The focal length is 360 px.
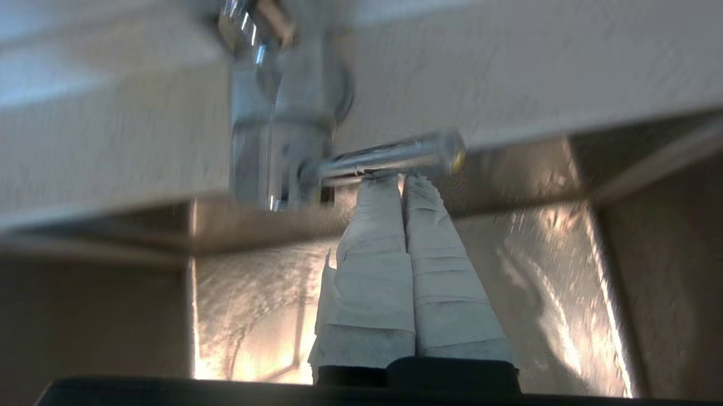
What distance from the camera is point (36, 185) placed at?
0.859 ft

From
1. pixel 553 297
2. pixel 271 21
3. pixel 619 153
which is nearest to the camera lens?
pixel 271 21

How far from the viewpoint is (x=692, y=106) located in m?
0.199

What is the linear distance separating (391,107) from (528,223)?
274mm

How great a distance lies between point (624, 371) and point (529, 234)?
0.554ft

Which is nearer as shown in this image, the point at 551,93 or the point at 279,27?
the point at 279,27

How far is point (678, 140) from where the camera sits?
253mm

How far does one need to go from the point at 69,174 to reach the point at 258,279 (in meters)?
0.242

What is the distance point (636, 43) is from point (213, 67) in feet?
0.872

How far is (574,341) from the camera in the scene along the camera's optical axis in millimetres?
390

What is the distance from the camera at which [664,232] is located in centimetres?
30.3

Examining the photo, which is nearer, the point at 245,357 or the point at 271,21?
the point at 271,21

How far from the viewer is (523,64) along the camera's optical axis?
0.214 meters

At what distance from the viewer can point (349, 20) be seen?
9.08 inches

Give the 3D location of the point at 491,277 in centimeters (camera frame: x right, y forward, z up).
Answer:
(14.7, 41.7, -8.4)

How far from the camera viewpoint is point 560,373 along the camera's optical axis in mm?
388

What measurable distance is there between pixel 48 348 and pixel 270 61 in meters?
0.303

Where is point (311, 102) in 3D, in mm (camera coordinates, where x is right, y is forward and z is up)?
(-22, 150, 42)

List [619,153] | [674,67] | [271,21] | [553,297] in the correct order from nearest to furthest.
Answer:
[271,21]
[674,67]
[619,153]
[553,297]

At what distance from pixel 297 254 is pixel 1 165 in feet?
0.914

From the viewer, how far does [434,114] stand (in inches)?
8.57

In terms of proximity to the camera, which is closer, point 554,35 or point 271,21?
point 271,21

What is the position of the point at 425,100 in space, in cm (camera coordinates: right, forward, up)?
(3.7, 22.0, 6.3)
